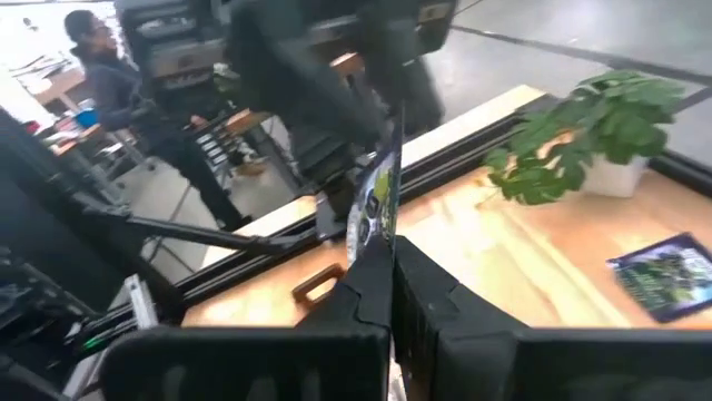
- Report the depth difference of the point at (141, 205) with respect to the point at (475, 206). (Unit: cm) Answer in a sentence.
- The offset in depth of the point at (141, 205) relative to the point at (475, 206) is 334.2 centimeters.
- Report the depth difference of the point at (282, 209) with respect to the point at (461, 204). (Unit: cm) Answer in a sentence.
- The offset in depth of the point at (282, 209) relative to the point at (461, 204) is 25.3 centimeters.
- Report the depth difference of the point at (25, 61) with respect to the dark sachet at (668, 267). (Unit: cm) Answer in a sentence.
- The offset in depth of the point at (25, 61) relative to the dark sachet at (668, 267) is 308.1 centimeters.
- Report the depth difference of the point at (266, 188) with respect to the point at (630, 201). (Unit: cm) Answer in a sentence.
- The offset in depth of the point at (266, 188) relative to the point at (630, 201) is 264.8 centimeters.
- Checking: how far is the green plant at (589, 123) from my camera right now (cm)? Answer in a sentence.
- From the viewpoint of this photo, the green plant at (589, 123) is 35.7 centimeters away.
- Estimate the true distance between the green plant at (589, 123) and the dark sachet at (668, 267). (Unit: cm) Answer in a sentence.
- The real-world distance between the green plant at (589, 123) and the dark sachet at (668, 267) is approximately 14.9 centimeters.
- How far apart, point to point, are the point at (475, 206) and the point at (630, 201) (cm)? Answer in a sentence.
- A straight line from the point at (475, 206) to the point at (630, 201) would be 17.6 centimeters long.
- how far is it the point at (282, 209) to the point at (266, 188)
(Unit: cm) Answer in a sentence.
- The point at (282, 209) and the point at (266, 188) sit about 234.5 centimeters from each other.
